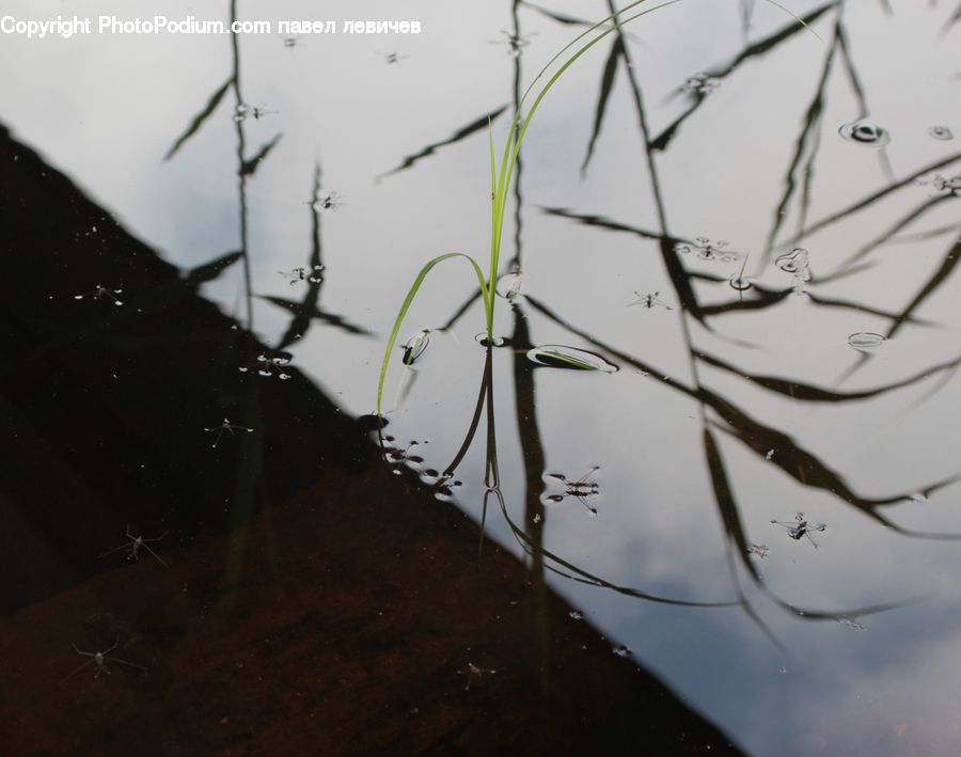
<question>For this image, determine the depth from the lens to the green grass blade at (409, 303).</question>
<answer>553mm</answer>
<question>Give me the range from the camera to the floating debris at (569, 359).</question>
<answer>575mm</answer>
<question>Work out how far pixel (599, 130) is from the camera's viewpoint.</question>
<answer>695mm</answer>
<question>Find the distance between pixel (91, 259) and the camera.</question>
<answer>628mm</answer>
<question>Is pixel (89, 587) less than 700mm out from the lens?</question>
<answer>Yes</answer>
